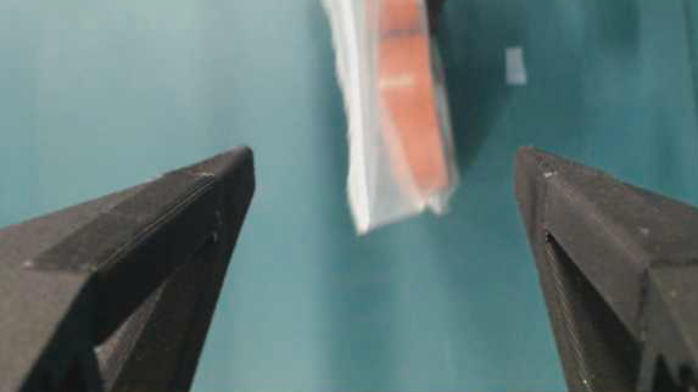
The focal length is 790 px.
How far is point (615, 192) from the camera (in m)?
0.12
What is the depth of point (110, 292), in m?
0.10
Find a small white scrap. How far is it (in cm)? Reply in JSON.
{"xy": [515, 67], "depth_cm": 39.7}
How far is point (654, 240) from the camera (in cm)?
9.7
